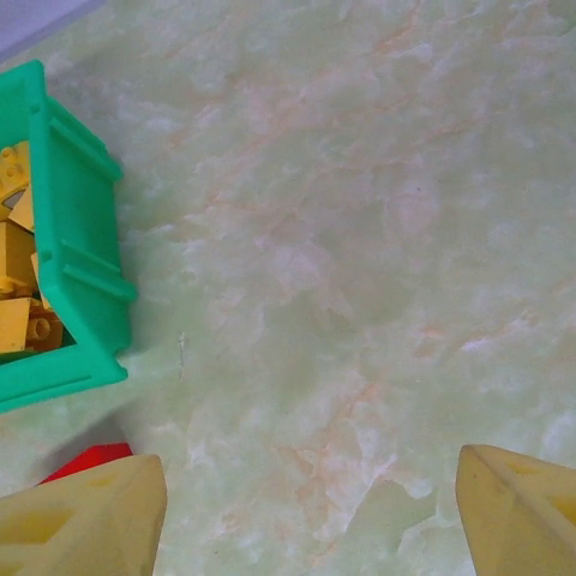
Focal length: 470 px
Looking at the image, is the green bin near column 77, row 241 situated on the gripper's left or right?
A) left
B) right
Answer: A
How deep is the green bin relative to the fingertips, in the gripper's pointing direction?
A) 30.9 cm
B) 17.1 cm
C) 55.8 cm
D) 9.4 cm
Answer: B
